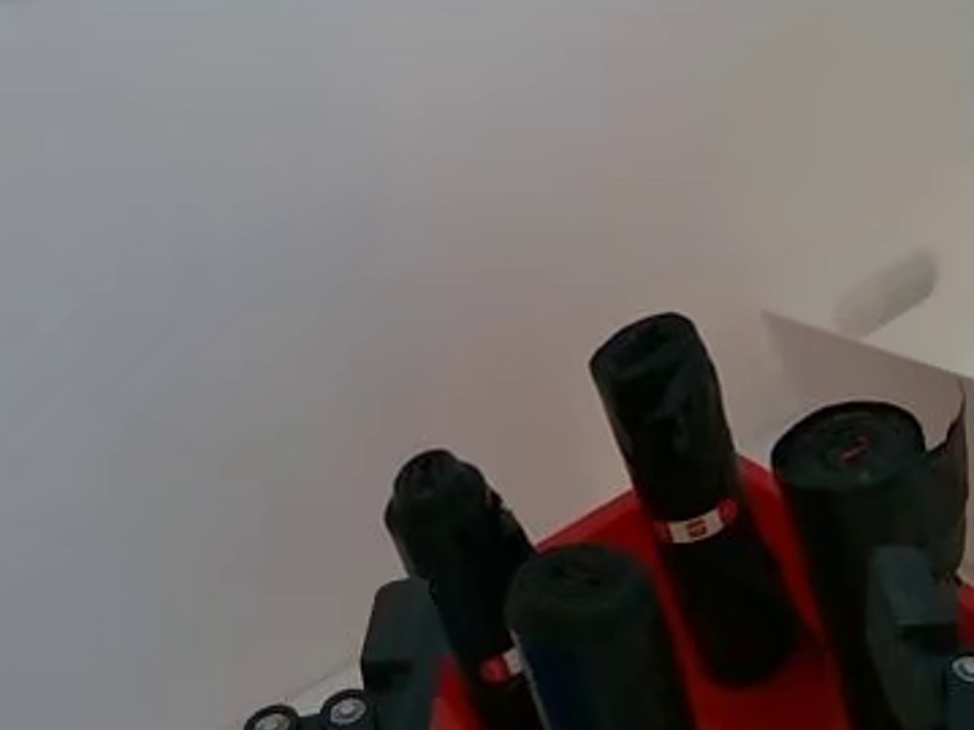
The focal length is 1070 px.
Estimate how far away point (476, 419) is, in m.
0.548
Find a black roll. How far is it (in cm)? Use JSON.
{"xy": [652, 373], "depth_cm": 39.1}
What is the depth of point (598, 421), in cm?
58.4
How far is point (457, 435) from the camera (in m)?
0.545
